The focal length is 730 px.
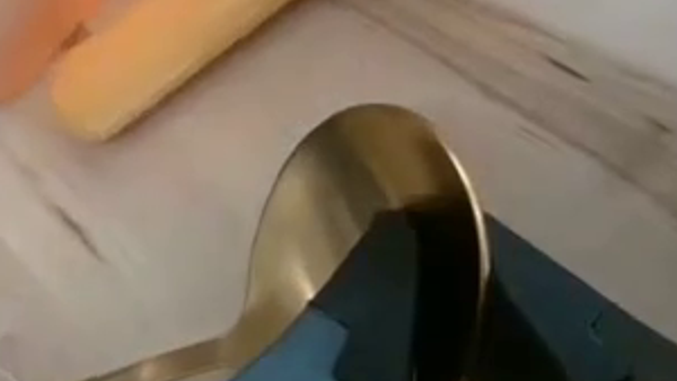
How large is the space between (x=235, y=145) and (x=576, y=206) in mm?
56

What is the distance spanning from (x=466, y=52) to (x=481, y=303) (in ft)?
0.140

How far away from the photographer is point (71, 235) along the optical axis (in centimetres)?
13.6

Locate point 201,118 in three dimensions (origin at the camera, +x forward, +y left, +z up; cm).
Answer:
(12.8, 2.3, 1.3)

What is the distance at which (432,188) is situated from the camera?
0.104 m

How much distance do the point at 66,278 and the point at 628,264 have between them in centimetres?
9.5

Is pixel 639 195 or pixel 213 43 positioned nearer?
pixel 639 195

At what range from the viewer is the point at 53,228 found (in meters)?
0.137

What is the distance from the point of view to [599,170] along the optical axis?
0.337 ft

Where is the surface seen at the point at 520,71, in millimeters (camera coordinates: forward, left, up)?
(108, -27, 18)

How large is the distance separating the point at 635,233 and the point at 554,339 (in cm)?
4.0

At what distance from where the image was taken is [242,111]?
0.125 m

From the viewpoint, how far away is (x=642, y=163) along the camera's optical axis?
0.101 metres

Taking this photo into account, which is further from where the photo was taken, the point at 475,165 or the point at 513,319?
the point at 475,165

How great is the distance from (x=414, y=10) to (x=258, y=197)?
4.0cm

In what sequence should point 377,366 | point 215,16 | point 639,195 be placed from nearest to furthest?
point 377,366
point 639,195
point 215,16

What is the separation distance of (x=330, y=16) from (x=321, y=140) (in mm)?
21

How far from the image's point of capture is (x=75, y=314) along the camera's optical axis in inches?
5.28

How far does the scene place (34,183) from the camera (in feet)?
0.459

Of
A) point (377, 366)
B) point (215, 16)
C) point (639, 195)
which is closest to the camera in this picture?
point (377, 366)

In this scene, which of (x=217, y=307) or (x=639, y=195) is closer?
(x=639, y=195)

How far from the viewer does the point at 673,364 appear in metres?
0.063

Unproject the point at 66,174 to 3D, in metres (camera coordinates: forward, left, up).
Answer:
(0.137, 0.049, 0.003)
